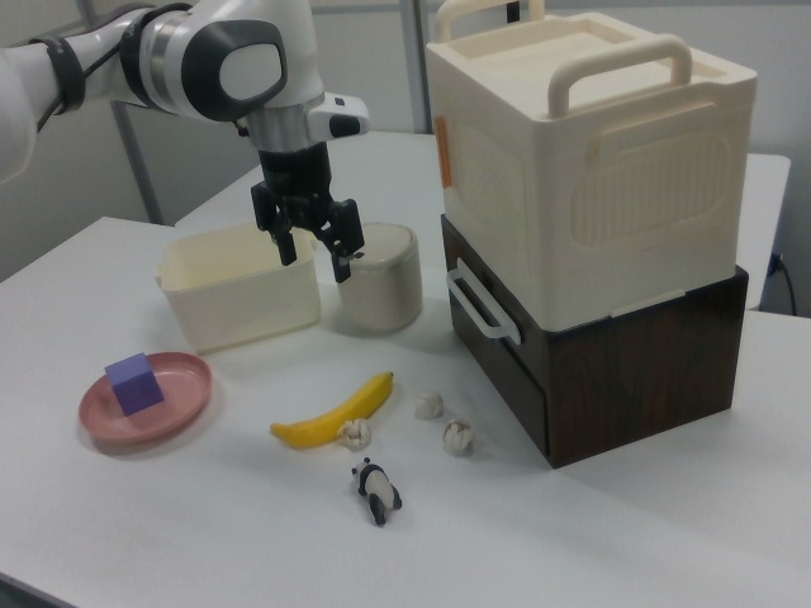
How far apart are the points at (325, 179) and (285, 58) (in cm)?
14.4
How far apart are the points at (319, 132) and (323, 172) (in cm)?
5.3
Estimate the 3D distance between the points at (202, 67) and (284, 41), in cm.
10.1
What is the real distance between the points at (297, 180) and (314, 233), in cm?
7.0
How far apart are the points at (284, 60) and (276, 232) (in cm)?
23.6
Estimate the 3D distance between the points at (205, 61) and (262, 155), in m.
0.164
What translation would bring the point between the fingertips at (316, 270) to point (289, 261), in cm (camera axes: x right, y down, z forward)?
-3.5, -1.2, 2.0
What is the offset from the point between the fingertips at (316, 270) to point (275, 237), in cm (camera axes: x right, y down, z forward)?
-4.8, -3.9, -0.6
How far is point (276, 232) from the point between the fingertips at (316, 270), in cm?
6.5
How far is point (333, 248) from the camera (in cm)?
87.1
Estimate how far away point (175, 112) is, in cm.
73.5
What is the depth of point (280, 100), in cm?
77.2
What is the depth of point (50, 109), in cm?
69.0
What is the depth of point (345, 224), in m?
0.843
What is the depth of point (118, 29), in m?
0.729
